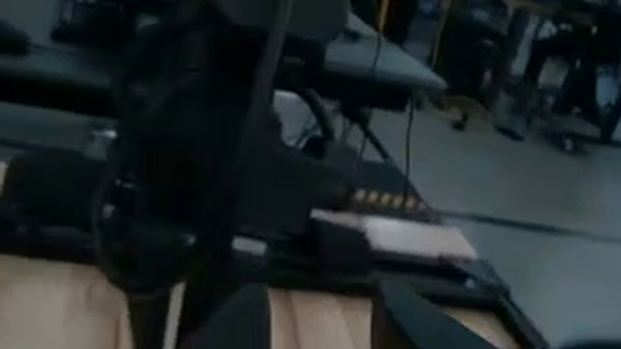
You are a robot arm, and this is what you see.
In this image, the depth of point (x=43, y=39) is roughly 36.6 inches.
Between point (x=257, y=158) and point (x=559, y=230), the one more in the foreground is point (x=257, y=158).
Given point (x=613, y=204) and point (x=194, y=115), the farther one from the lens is point (x=613, y=204).
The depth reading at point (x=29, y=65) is 32.6 inches.
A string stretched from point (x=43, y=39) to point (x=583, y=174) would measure 152.4 inches.
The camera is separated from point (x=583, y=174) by 165.8 inches.
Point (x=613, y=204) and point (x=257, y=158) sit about 155.2 inches from each other.
